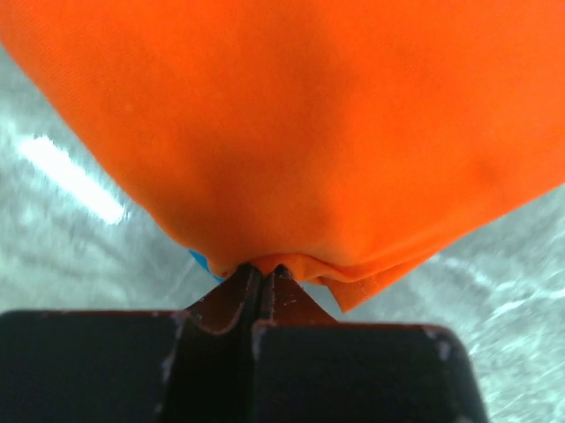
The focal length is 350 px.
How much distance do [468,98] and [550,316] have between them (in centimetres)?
15.6

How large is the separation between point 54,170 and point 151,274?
0.055 meters

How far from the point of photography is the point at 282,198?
0.140 m

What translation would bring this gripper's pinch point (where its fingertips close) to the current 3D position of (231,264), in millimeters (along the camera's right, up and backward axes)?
(-15, -4, 5)

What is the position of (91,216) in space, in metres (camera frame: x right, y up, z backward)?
(-0.075, -0.001, -0.136)

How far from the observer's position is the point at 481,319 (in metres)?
0.197

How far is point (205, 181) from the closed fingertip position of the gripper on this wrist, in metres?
0.041

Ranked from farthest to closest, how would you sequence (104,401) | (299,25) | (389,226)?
(389,226)
(299,25)
(104,401)

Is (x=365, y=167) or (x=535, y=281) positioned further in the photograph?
(x=535, y=281)

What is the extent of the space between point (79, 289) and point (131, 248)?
29mm

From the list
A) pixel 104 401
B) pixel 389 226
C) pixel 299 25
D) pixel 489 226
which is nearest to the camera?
pixel 104 401

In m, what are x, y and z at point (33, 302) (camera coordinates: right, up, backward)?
(-0.103, -0.037, -0.142)

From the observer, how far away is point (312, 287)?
16.7 centimetres

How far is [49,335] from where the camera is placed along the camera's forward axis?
33 mm

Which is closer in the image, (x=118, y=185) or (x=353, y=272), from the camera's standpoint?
(x=118, y=185)

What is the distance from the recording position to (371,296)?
0.554ft

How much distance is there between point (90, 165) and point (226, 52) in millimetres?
66

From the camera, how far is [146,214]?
0.459 feet

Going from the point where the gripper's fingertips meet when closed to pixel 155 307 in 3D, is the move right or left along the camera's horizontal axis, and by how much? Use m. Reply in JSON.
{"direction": "left", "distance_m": 0.050}

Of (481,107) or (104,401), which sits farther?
(481,107)

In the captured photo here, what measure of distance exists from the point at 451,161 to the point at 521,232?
0.073 meters

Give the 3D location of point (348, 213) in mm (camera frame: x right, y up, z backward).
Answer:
(28, 0, -144)

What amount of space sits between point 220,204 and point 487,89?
121 millimetres

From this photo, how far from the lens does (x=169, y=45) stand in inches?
4.80

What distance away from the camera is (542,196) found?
17.8 cm

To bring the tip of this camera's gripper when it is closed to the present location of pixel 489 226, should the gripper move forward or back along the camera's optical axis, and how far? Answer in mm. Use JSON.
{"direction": "forward", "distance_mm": 28}

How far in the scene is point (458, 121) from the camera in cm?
14.4
